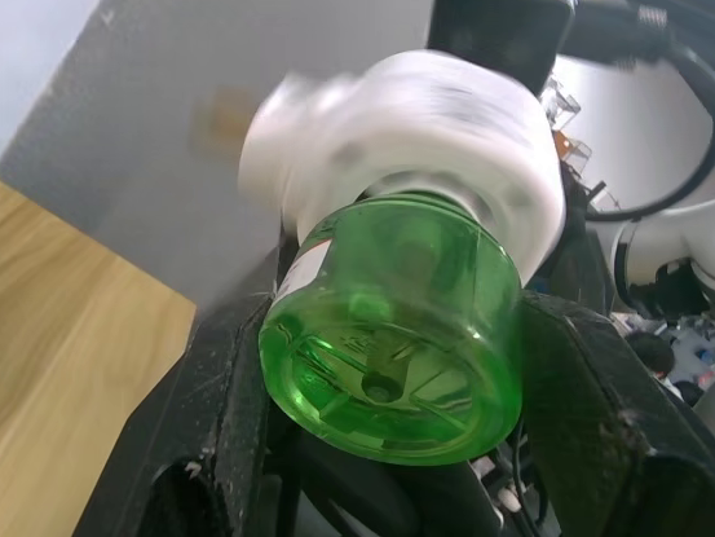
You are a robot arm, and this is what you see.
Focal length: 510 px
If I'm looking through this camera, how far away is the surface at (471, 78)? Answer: Roughly 122 millimetres
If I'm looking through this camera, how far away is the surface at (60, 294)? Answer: Roughly 450 millimetres
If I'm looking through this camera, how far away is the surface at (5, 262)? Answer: Roughly 428 millimetres
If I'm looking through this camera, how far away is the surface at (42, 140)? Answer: Roughly 659 millimetres
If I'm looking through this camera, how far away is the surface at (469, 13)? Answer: Roughly 154 millimetres
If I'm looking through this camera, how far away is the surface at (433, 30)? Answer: Roughly 162 millimetres
